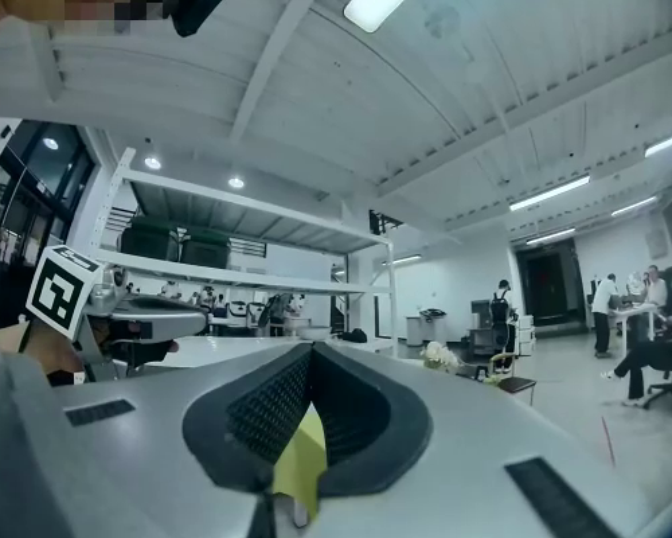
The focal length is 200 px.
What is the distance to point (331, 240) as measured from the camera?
5.746 feet

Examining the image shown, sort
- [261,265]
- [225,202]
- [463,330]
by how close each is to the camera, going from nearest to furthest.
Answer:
[225,202] → [463,330] → [261,265]

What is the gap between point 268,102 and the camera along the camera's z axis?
1.332 m

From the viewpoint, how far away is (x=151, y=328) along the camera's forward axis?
0.156m

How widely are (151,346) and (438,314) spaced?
5.230 metres

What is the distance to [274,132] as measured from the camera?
1674mm

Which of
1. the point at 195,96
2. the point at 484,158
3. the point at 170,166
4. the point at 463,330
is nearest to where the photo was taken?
the point at 195,96

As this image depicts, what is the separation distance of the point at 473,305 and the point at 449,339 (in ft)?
3.264

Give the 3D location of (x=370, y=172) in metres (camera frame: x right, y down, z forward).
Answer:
(0.457, -1.209, 2.403)

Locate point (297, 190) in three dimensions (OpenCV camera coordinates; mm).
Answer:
(-906, -1895, 4590)

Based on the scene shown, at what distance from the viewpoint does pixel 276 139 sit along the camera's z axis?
1.767m

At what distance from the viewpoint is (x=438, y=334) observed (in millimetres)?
4583

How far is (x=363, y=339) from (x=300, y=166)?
1786 mm

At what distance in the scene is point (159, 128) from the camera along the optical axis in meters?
1.181

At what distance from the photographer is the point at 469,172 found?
7.583 ft

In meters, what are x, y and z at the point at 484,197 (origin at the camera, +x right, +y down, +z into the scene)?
(2.480, -1.108, 2.877)

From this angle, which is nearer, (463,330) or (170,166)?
(170,166)

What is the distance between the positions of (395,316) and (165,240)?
170.3 cm

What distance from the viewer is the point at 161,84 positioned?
0.889 meters

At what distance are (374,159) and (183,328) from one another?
245.9 cm

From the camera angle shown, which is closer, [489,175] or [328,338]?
[328,338]

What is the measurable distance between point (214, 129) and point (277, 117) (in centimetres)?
61.7
